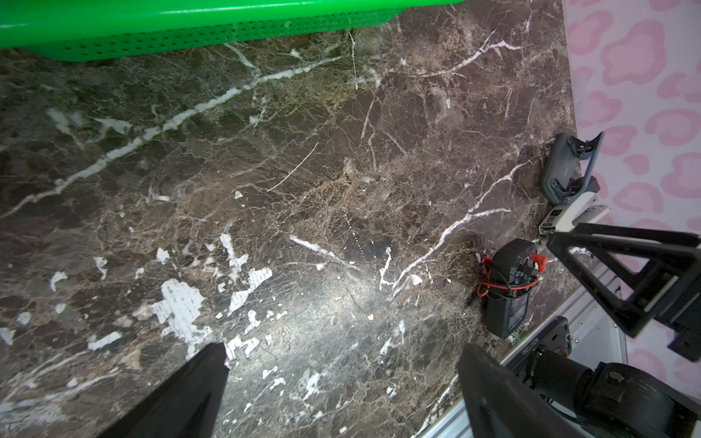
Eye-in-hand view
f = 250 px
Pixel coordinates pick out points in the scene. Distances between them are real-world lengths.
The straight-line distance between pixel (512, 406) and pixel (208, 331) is 216 mm.
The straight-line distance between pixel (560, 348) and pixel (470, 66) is 458 mm.
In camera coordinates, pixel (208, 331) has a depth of 208 mm.
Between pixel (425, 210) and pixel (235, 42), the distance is 247 mm.
